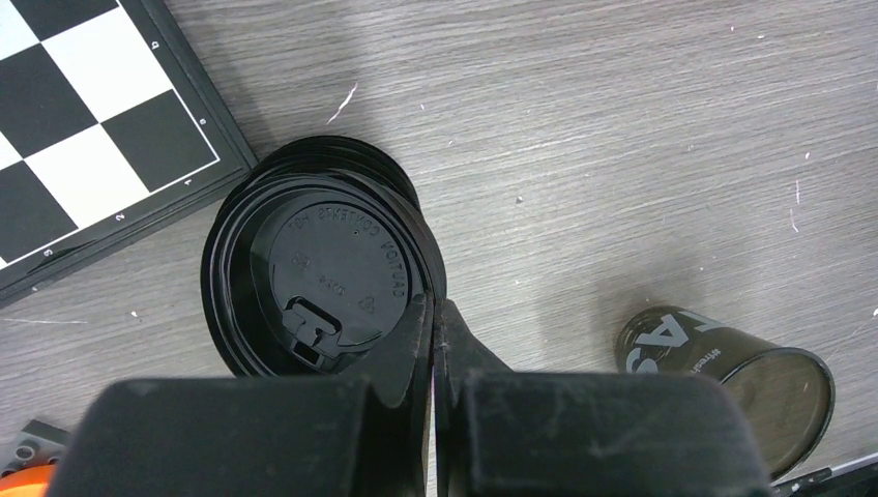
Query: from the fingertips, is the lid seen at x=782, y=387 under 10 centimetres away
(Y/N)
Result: N
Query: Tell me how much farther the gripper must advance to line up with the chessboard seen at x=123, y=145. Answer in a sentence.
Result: The forward distance from the fingertips along the gripper's pointing direction to the chessboard is 8.2 centimetres.
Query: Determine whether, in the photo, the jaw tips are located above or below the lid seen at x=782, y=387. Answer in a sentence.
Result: The jaw tips appear above the lid seen at x=782, y=387 in the photo.
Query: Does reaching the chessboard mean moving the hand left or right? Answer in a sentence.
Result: To reach the chessboard, the hand has to go left.
